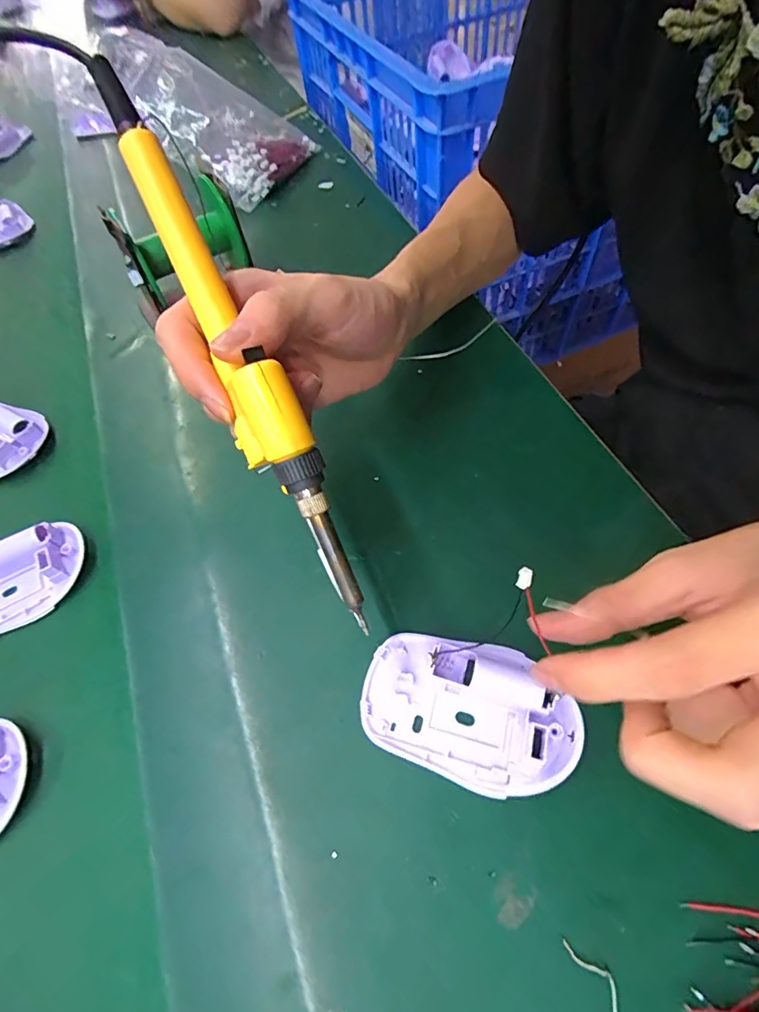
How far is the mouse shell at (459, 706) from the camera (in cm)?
21.9
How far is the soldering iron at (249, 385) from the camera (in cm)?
18.9
